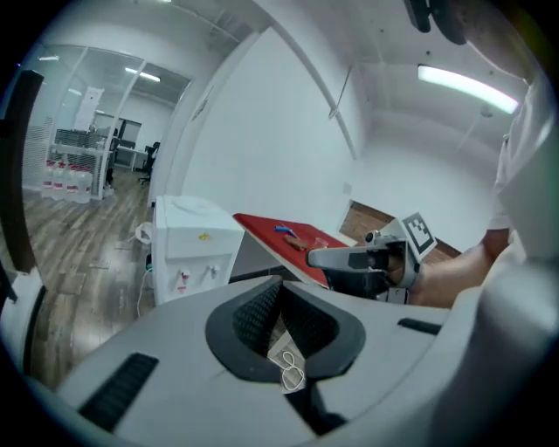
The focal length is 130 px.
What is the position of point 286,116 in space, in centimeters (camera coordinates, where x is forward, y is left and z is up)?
(87.5, -4.6, 82.7)

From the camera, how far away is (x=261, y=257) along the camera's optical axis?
55.80 inches

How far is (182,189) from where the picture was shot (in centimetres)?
63.7

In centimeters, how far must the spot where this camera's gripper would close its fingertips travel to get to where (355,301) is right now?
5.7

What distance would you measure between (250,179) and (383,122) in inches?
118.53

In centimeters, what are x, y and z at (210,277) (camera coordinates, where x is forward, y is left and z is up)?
(50.0, 29.8, -23.6)

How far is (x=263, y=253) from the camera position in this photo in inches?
55.28

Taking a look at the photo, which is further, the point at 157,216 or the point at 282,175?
the point at 282,175

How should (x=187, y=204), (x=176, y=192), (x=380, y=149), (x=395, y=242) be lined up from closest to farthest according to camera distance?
(x=395, y=242), (x=187, y=204), (x=176, y=192), (x=380, y=149)

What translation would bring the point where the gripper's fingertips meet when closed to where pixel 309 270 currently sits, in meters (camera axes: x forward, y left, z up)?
(0.480, -0.125, -0.173)

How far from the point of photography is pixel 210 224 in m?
0.40

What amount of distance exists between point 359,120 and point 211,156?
2233 mm

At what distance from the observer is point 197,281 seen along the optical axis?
45.7 centimetres

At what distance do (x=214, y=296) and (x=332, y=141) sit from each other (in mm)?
1826

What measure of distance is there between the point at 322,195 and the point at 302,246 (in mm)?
1191

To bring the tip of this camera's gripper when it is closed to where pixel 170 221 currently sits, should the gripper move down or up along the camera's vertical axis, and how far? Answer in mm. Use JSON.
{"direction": "up", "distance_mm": 55}

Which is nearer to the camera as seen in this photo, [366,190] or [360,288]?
[360,288]

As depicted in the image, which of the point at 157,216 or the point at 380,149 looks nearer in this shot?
the point at 157,216

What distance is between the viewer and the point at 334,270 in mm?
153

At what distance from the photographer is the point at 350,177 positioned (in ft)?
7.51

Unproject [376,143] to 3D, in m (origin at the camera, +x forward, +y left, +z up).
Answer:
(2.060, -1.900, 1.559)

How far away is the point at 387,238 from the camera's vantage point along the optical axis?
0.16m

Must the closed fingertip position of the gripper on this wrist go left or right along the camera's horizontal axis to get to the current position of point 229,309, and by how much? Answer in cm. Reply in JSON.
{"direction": "left", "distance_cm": 3.5}

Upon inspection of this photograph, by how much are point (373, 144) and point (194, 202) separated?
10.171 ft

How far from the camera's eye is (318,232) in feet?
5.01

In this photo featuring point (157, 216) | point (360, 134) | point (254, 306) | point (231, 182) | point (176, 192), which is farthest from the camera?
point (360, 134)

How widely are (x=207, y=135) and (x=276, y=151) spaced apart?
0.53 metres
